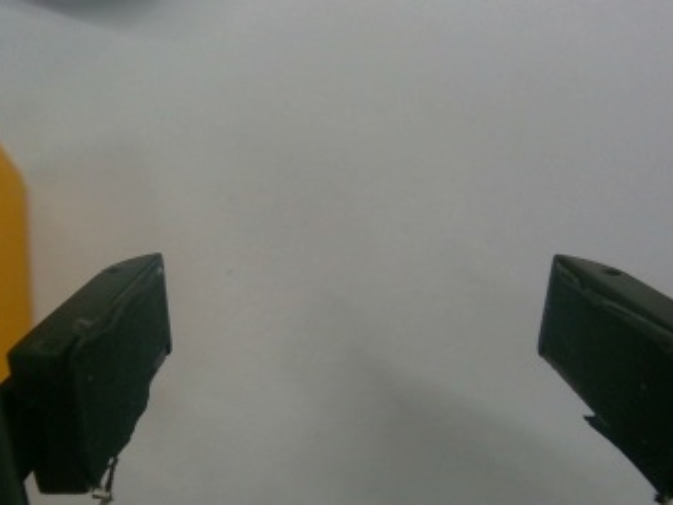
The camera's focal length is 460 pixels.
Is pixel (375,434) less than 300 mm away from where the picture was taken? yes
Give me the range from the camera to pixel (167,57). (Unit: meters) I'd say 0.209 m.
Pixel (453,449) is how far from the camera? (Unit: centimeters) It's 13.3 cm away.
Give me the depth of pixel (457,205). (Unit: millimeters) 177 mm, roughly.
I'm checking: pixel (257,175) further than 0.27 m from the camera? no
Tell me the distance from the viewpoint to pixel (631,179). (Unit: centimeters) 18.8 cm from the camera.
